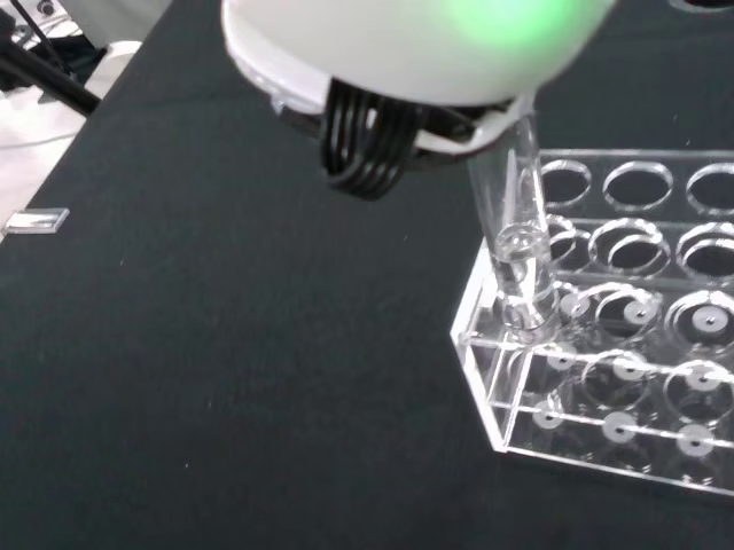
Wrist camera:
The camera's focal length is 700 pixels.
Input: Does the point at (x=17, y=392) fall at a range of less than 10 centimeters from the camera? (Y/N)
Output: N
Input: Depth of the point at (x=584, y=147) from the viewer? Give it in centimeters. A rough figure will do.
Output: 34 centimeters from the camera.
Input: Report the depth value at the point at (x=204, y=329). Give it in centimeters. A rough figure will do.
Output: 34 centimeters from the camera.
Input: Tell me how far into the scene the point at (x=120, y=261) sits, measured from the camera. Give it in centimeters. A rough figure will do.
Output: I'd say 39 centimeters.
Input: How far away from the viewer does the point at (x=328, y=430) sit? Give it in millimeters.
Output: I'd estimate 282 millimeters.
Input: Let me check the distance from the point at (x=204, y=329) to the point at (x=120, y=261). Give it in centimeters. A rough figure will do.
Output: approx 8 centimeters
